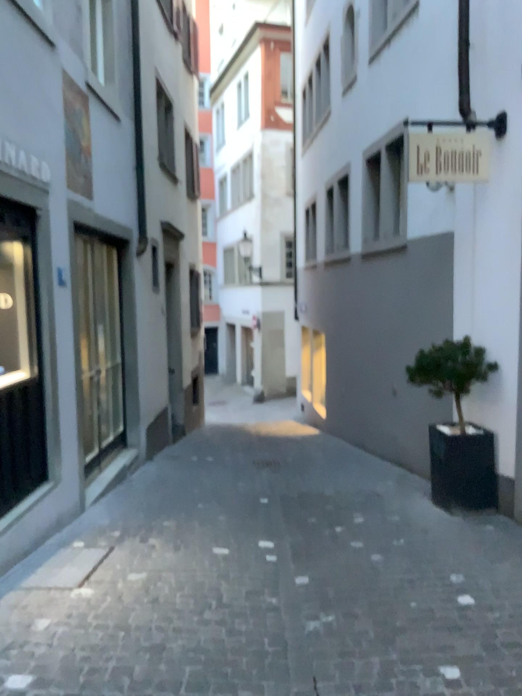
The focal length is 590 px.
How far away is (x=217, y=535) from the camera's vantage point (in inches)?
169

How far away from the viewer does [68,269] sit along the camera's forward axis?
4.79 m

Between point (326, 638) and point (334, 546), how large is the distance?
4.33ft

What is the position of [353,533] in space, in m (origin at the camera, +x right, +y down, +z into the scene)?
(0.69, 1.42, 4.33)

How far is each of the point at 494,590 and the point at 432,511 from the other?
1529 mm

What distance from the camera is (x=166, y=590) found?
10.8 ft

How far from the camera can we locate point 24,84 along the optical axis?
4180 millimetres

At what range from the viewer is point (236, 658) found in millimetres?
2582

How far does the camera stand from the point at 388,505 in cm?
496

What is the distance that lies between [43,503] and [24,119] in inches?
109

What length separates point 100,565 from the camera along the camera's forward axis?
12.0 ft

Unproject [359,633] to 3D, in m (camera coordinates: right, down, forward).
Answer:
(0.47, 1.40, 2.80)

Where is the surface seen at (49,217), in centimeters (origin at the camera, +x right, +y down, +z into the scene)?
(-160, -93, 447)

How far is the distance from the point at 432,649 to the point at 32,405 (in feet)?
10.2

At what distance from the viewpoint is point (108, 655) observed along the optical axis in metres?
2.59

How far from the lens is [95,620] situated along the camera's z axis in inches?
115
